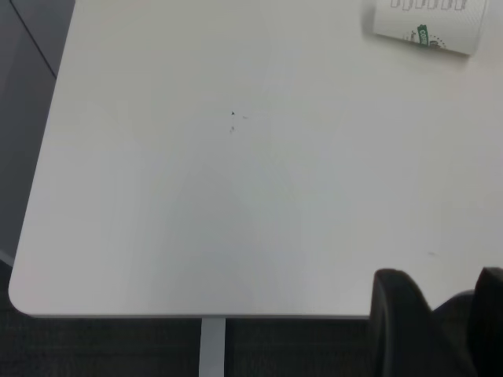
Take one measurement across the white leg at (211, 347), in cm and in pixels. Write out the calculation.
Real size ≈ 6.2 cm
Edges: (200, 347), (224, 347)
Apparent size = 224 - 200 = 24 px
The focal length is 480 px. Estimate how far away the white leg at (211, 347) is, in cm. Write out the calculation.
Distance from the camera = focal length × real size / apparent size = 480 × 6.2 / 24 = 124.0 cm
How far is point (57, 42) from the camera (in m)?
1.126
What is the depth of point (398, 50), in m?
0.597
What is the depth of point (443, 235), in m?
0.493
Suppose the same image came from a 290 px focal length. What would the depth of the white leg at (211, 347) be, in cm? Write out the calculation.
Distance from the camera = focal length × real size / apparent size = 290 × 6.2 / 24 = 74.9 cm
